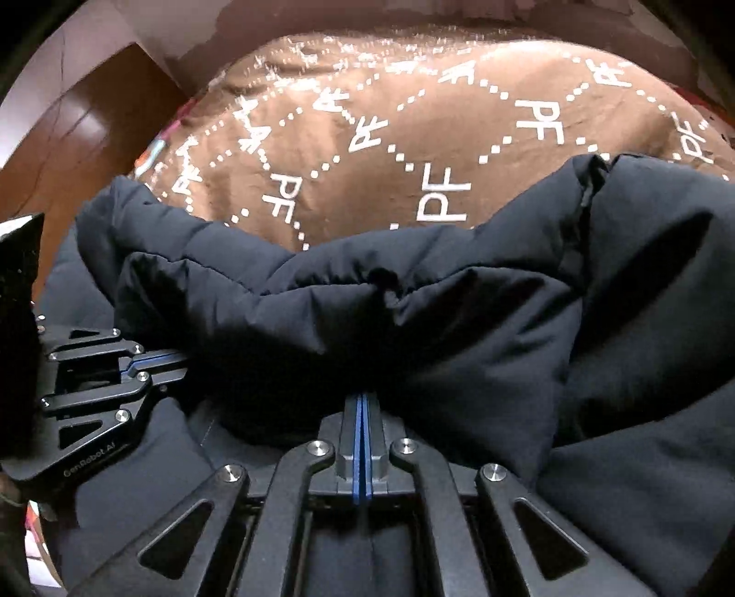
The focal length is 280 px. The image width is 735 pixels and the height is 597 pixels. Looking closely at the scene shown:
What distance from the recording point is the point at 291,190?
163 millimetres

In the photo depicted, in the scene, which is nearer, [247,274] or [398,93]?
[247,274]

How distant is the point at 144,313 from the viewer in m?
0.130

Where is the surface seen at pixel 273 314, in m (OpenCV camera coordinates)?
(-0.033, -0.002, 0.101)

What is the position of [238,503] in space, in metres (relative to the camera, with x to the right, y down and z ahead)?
(-0.030, 0.044, 0.053)

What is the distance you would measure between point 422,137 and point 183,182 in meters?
0.203

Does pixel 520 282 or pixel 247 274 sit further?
pixel 247 274

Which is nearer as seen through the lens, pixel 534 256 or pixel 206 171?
pixel 534 256

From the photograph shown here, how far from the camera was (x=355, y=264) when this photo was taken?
97 millimetres

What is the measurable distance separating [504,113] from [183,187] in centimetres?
24.5

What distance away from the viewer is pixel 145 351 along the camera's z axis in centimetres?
13.2

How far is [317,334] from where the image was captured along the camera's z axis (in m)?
0.099

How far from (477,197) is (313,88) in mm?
199

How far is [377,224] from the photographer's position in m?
0.134

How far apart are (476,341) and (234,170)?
205mm

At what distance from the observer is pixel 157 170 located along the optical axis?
15.05 inches

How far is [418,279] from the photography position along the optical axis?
91mm

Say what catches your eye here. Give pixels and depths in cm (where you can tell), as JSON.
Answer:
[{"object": "wooden panel", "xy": [69, 129]}, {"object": "jacket", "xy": [459, 314], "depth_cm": 8.5}]
